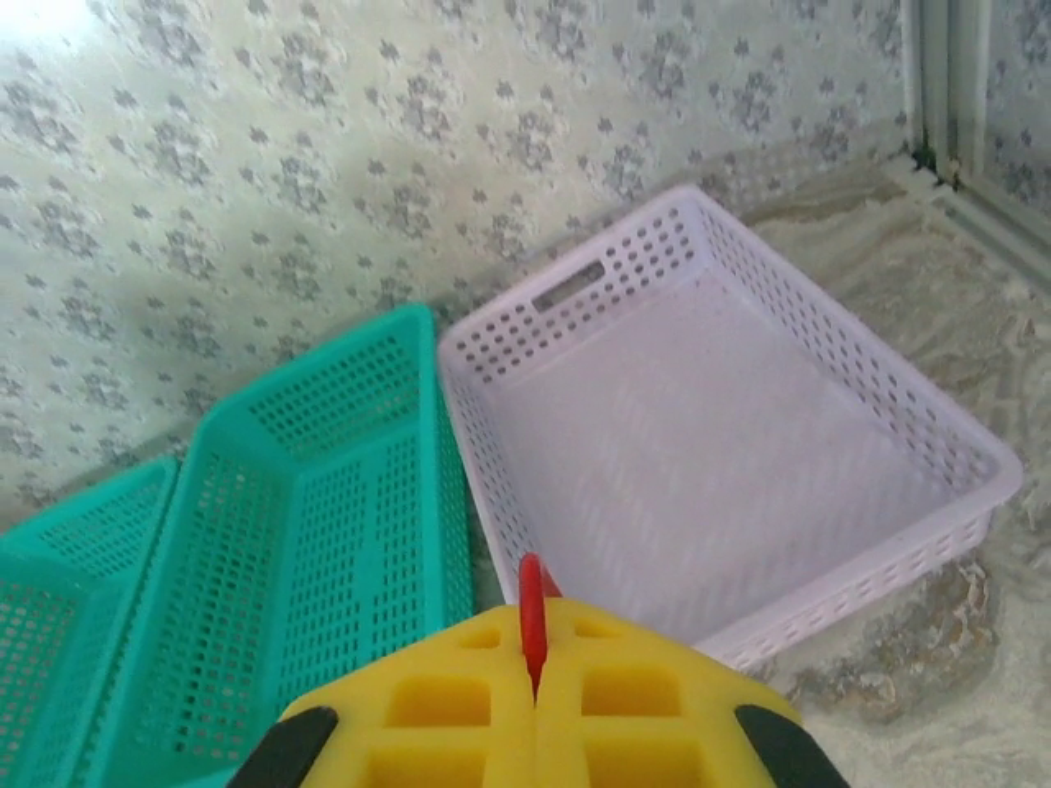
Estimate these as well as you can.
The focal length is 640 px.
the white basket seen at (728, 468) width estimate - 25.3 centimeters
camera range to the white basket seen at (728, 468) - 43.9 centimeters
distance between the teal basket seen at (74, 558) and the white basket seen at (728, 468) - 66.8 centimeters
